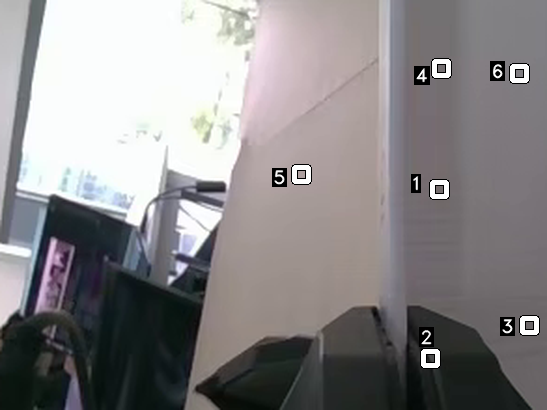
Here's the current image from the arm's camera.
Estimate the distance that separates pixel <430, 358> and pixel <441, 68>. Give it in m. 0.056 m
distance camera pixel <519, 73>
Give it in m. 0.115 m
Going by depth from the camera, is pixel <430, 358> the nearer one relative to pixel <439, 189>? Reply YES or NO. YES
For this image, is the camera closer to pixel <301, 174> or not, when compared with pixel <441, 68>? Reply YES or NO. NO
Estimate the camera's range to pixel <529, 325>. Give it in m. 0.104 m
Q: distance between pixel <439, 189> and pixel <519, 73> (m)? 0.023 m
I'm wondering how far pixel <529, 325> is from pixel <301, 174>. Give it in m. 0.462 m
